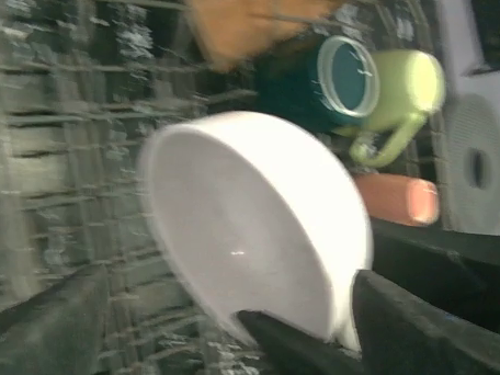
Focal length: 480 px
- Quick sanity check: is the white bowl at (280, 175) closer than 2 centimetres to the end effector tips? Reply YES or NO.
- NO
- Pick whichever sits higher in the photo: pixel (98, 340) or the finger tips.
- the finger tips
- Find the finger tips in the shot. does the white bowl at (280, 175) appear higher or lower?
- higher
